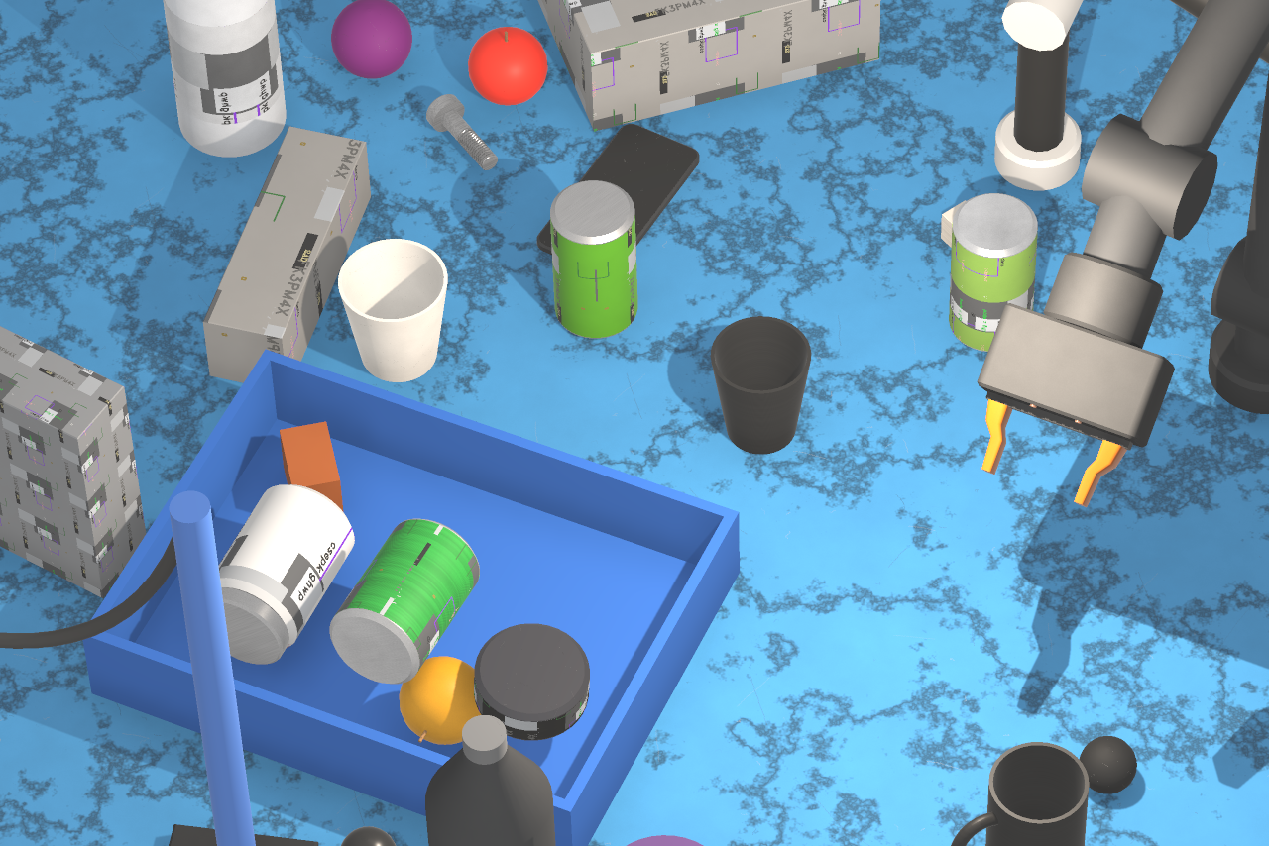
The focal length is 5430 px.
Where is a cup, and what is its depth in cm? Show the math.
Pixel: (760, 381)
Edge pixels: (760, 316), (760, 454)
Apparent size = 454 - 316 = 138 px
Real size ≈ 10.8 cm
Distance = focal length * real size / apparent size = 5430 * 10.8 / 138 = 425.0 cm
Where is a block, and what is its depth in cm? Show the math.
Pixel: (311, 460)
Edge pixels: (286, 474), (336, 465)
Apparent size = sqrt((336 - 286)^2 + (474 - 465)^2) = 51 px
Real size ≈ 3.9 cm
Distance = focal length * real size / apparent size = 5430 * 3.9 / 51 = 415.2 cm
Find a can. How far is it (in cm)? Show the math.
Pixel: (990, 264)
Edge pixels: (951, 270), (1034, 273)
Apparent size = sqrt((1034 - 951)^2 + (273 - 270)^2) = 83 px
Real size ≈ 6.4 cm
Distance = focal length * real size / apparent size = 5430 * 6.4 / 83 = 418.7 cm
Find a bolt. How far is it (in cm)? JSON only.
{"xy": [453, 122], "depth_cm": 441.1}
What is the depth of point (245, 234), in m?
4.28
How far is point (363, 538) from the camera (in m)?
4.17
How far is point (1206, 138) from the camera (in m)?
3.82
